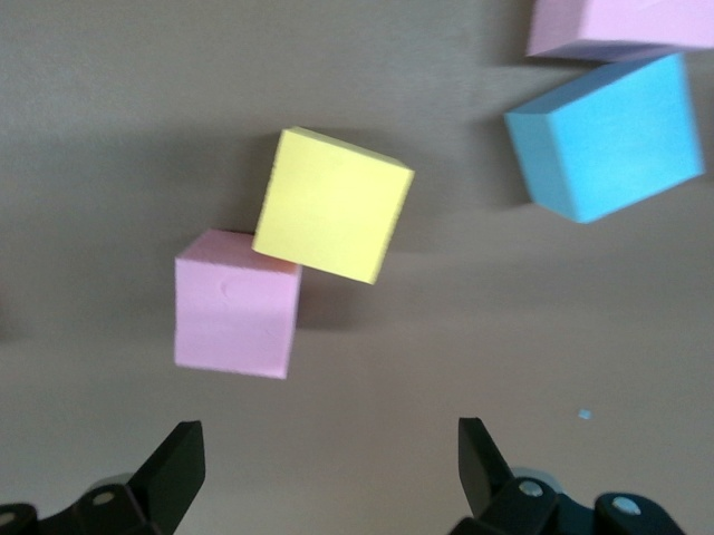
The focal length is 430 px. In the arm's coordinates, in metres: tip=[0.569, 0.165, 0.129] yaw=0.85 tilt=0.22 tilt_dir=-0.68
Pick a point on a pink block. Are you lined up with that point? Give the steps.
Pink block: at (237, 292)
Spot straight below the gripper: (339, 295)
Gap right in the image ≈ -0.050 m
Gap up in the image ≈ 0.027 m
Image right, in the arm's axes = (cos(yaw), sin(yaw)) = (cos(0.85), sin(0.85)) = (0.660, 0.751)
Image up, in the arm's axes = (-sin(yaw), cos(yaw)) = (-0.751, 0.660)
Move = gap right × image right + gap up × image up = -0.050 × (0.660, 0.751) + 0.027 × (-0.751, 0.660) = (-0.053, -0.020) m
New position = tip + move = (0.569, 0.165) + (-0.053, -0.020) = (0.516, 0.145) m
Distance to move = √((-0.053)² + (-0.020)²) = 0.057 m
Lined up (within 0.02 m)? 0.057 ≥ 0.02, so no
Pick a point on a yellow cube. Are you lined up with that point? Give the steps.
Yellow cube: at (336, 194)
Spot straight below the gripper: (339, 295)
Gap right in the image ≈ 0.001 m
Gap up in the image ≈ 0.077 m
Image right, in the arm's axes = (cos(yaw), sin(yaw)) = (cos(0.85), sin(0.85)) = (0.660, 0.751)
Image up, in the arm's axes = (-sin(yaw), cos(yaw)) = (-0.751, 0.660)
Move = gap right × image right + gap up × image up = 0.001 × (0.660, 0.751) + 0.077 × (-0.751, 0.660) = (-0.057, 0.052) m
New position = tip + move = (0.569, 0.165) + (-0.057, 0.052) = (0.512, 0.217) m
Distance to move = √((-0.057)² + 0.052²) = 0.077 m
Lined up (within 0.02 m)? 0.077 ≥ 0.02, so no
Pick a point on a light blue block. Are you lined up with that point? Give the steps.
Light blue block: at (608, 139)
Spot straight below the gripper: (339, 295)
Gap right in the image ≈ 0.133 m
Gap up in the image ≈ 0.101 m
Image right, in the arm's axes = (cos(yaw), sin(yaw)) = (cos(0.85), sin(0.85)) = (0.660, 0.751)
Image up, in the arm's axes = (-sin(yaw), cos(yaw)) = (-0.751, 0.660)
Move = gap right × image right + gap up × image up = 0.133 × (0.660, 0.751) + 0.101 × (-0.751, 0.660) = (0.012, 0.167) m
New position = tip + move = (0.569, 0.165) + (0.012, 0.167) = (0.581, 0.332) m
Distance to move = √(0.012² + 0.167²) = 0.167 m
Lined up (within 0.02 m)? 0.167 ≥ 0.02, so no
